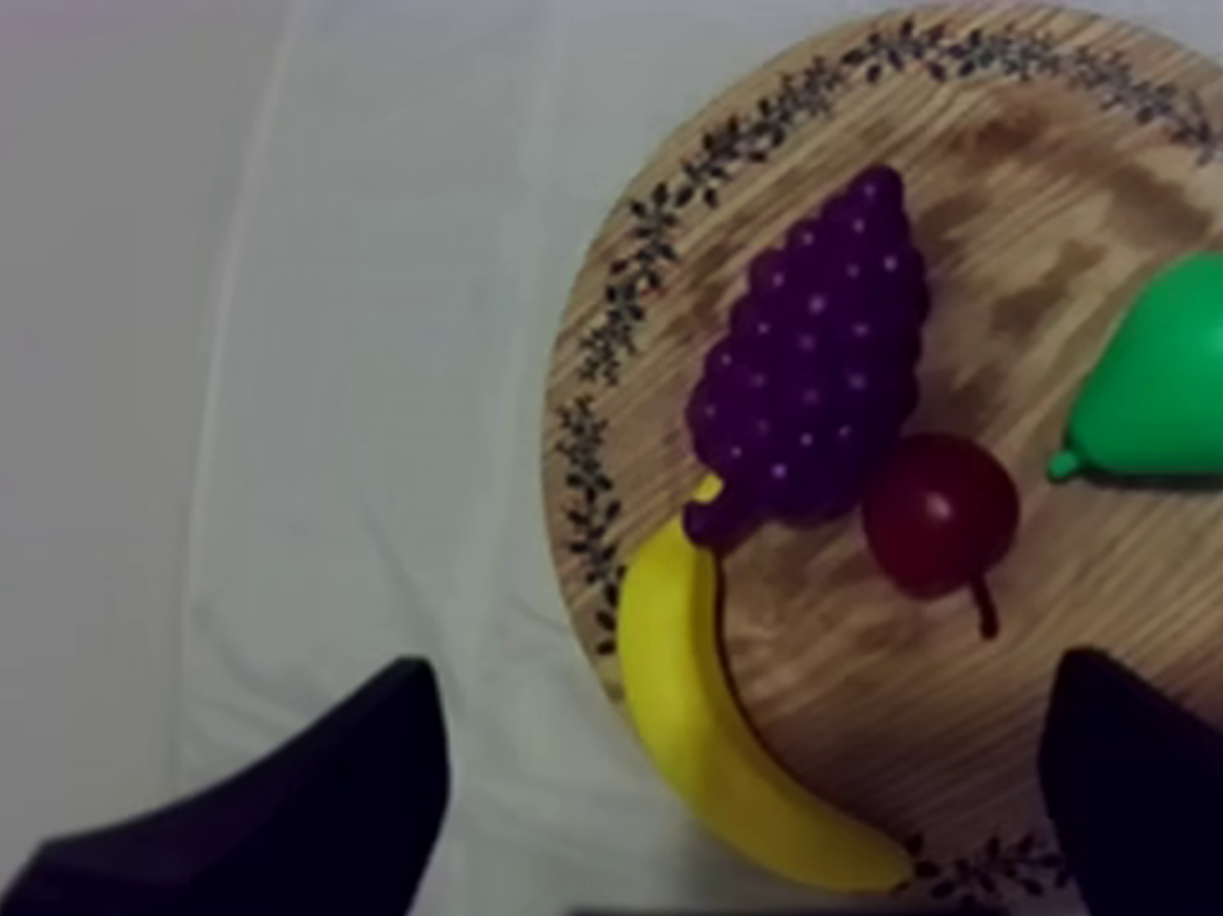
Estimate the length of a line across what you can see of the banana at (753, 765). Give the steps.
Physical span ~ 13.2 cm
Opposite edges: (627, 571), (833, 889)
Span in pixels = sqrt((833 - 627)**2 + (889 - 571)**2) = 379 px
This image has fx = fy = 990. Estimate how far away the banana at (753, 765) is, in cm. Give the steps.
Depth = focal length * physical span / span in pixels = 990 * 13.2 / 379 = 34.5 cm
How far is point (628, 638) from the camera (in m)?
0.34
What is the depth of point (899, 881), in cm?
31.7
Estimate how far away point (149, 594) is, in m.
0.48
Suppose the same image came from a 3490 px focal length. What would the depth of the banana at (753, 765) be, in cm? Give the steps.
Depth = focal length * physical span / span in pixels = 3490 * 13.2 / 379 = 121.6 cm
